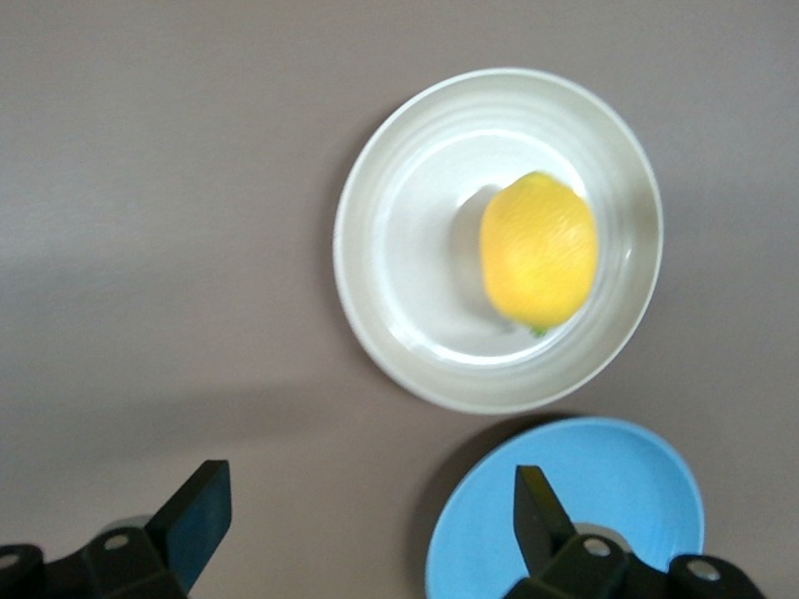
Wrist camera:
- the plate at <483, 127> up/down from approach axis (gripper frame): 0.156 meters up
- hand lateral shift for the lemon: 0.077 meters right
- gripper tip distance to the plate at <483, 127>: 0.214 meters
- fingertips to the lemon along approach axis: 0.082 meters
